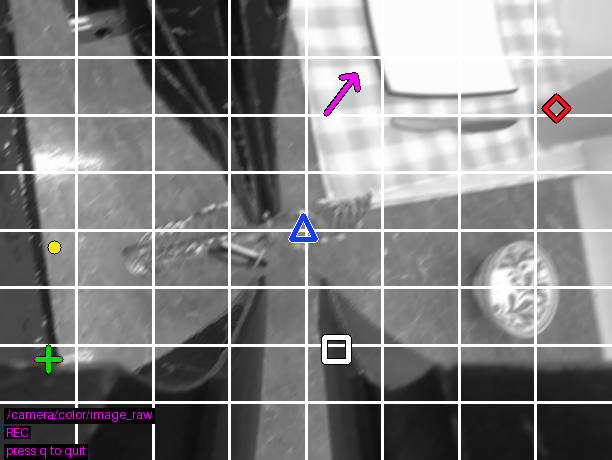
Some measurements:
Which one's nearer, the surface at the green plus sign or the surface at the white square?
the surface at the white square
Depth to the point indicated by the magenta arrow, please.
50.4 cm
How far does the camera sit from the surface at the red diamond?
57.6 cm
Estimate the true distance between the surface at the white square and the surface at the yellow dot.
36.3 cm
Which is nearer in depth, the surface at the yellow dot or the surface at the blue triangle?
the surface at the blue triangle
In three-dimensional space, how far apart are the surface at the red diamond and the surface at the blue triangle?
55.4 cm
